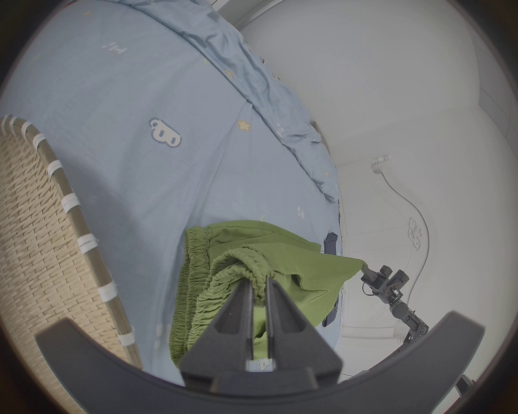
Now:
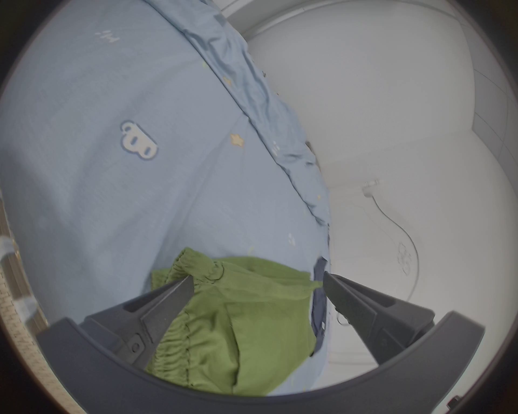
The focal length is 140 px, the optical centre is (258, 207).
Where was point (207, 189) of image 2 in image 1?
[223, 168]
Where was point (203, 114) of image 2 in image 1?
[212, 106]
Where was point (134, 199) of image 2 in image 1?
[169, 177]
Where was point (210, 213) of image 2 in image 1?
[227, 186]
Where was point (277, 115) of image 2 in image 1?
[278, 99]
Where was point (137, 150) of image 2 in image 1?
[165, 140]
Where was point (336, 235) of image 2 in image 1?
[347, 212]
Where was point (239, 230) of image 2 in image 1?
[252, 200]
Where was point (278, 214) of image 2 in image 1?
[286, 189]
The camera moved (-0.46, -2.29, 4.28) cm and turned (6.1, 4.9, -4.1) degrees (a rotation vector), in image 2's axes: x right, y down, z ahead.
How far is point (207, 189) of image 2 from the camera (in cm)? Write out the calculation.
Same point in image 1: (223, 168)
Lens distortion: small
With the camera's turn undone = (223, 168) rotated by (-6.1, -4.9, 4.1) degrees = (213, 180)
Disparity in y = 180 - 189 = -9 px, too small to triangulate
Estimated depth ~ 19.0 cm
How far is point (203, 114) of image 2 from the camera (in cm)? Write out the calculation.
Same point in image 1: (212, 106)
Lens distortion: too large to triangulate
Estimated depth ~ 20.6 cm
